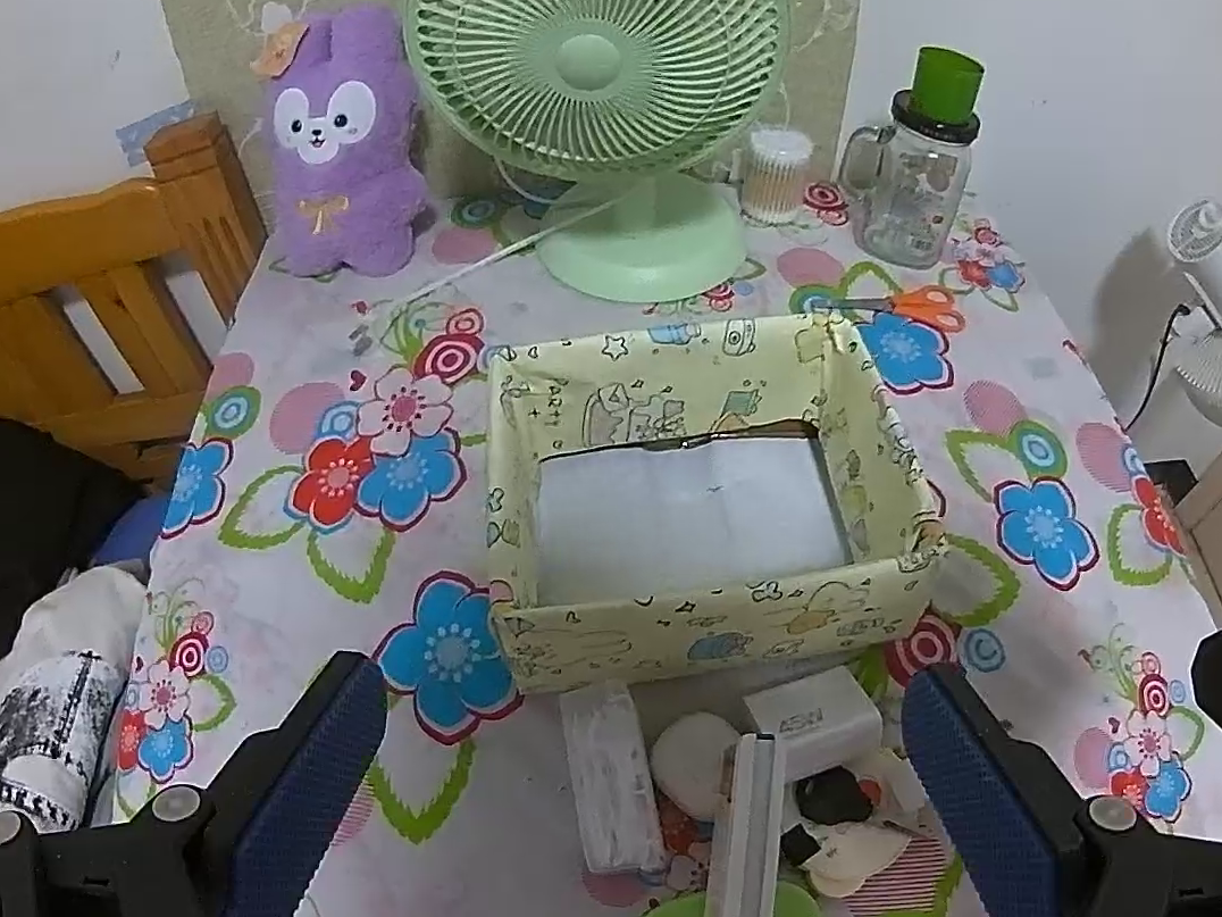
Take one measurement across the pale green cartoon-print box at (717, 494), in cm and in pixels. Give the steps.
True size ≈ 20.0 cm
Edges: (488, 525), (920, 467)
Size in pixels = √((920 - 488)² + (525 - 467)²) = 436 px
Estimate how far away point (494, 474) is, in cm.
31.0
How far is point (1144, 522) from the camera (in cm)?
40.7
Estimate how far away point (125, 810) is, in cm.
28.6
